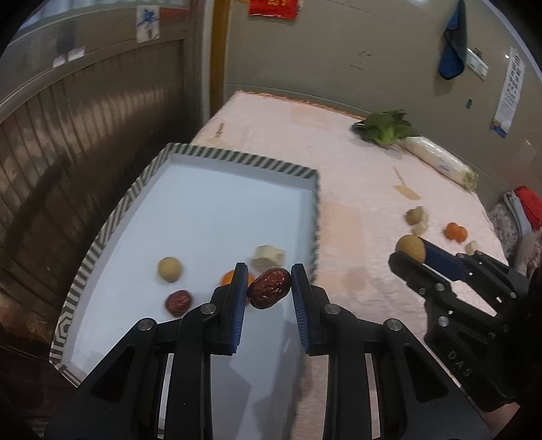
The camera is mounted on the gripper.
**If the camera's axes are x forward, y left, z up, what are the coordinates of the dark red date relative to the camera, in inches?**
(4.2, -0.1, -1.4)

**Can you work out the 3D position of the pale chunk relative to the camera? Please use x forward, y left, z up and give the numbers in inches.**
(7.5, 0.0, -1.3)

